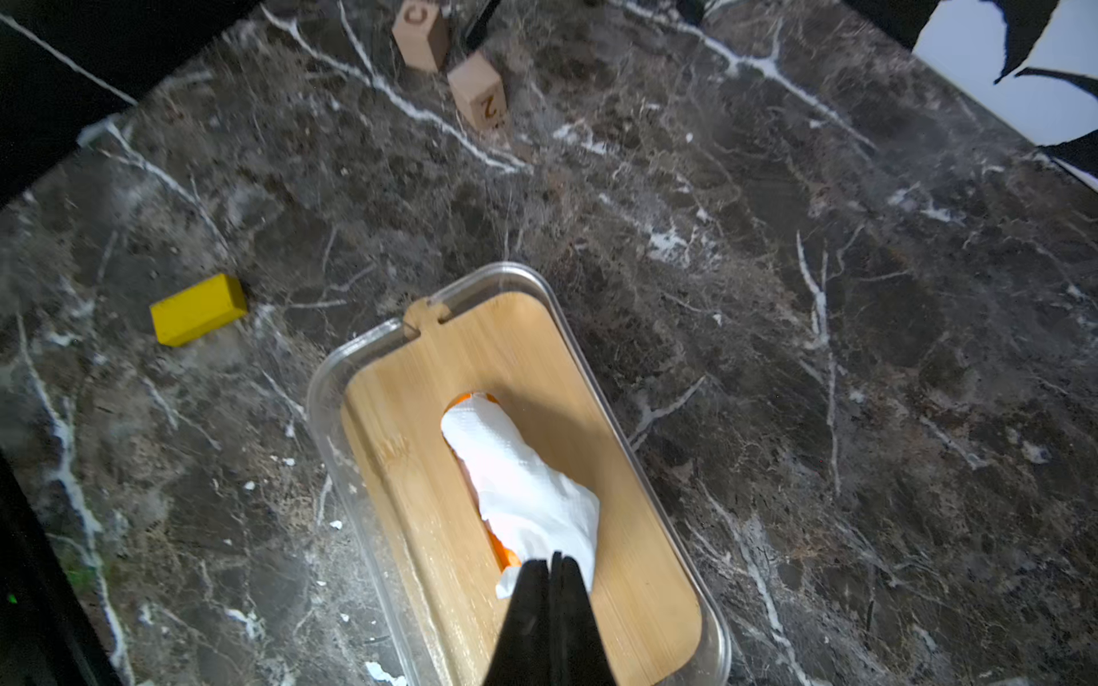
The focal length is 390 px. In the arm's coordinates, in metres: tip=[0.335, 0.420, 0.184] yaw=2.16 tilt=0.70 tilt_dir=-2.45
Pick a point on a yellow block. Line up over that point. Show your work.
Yellow block: pixel (207, 306)
Spot straight below the gripper: (567, 495)
Offset right in the image ≈ -0.259 m
Offset up in the image ≈ 0.119 m
Image right, in the arm's axes = (cos(yaw), sin(yaw)) = (cos(2.16), sin(2.16)) = (-0.556, 0.831)
Image up, in the arm's axes = (-sin(yaw), cos(yaw)) = (-0.831, -0.556)
Move = offset right * image right + offset up * image up = -0.259 * (-0.556, 0.831) + 0.119 * (-0.831, -0.556) = (0.045, -0.281) m
Goal = tip + move = (0.335, 0.420) + (0.045, -0.281) = (0.380, 0.139) m
Distance to move = sqrt(0.045^2 + (-0.281)^2) = 0.285 m
Lined up before moving (within 0.02 m)? 0.285 >= 0.02, so no
